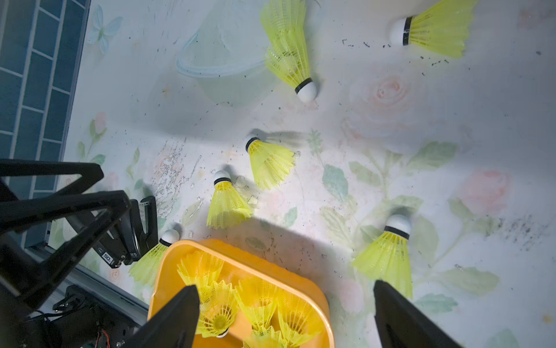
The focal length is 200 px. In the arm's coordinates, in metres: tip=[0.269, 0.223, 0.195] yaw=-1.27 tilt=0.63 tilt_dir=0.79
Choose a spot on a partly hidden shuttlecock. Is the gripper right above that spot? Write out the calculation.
Partly hidden shuttlecock: pixel (282, 13)
Where the gripper would land: (323, 230)
Gap right in the picture ≈ -0.045 m
Gap up in the picture ≈ 0.268 m
Picture right, in the arm's axes = (cos(yaw), sin(yaw)) = (cos(-1.27), sin(-1.27)) = (0.296, -0.955)
Picture up, in the arm's axes = (-sin(yaw), cos(yaw)) = (0.955, 0.296)
Move = gap right × picture right + gap up × picture up = -0.045 × (0.296, -0.955) + 0.268 × (0.955, 0.296) = (0.243, 0.122) m
Target = tip + move = (0.269, 0.223) + (0.243, 0.122) = (0.512, 0.345) m
Distance to move = √(0.243² + 0.122²) = 0.272 m
Lined up (within 0.02 m)? 0.272 ≥ 0.02, so no
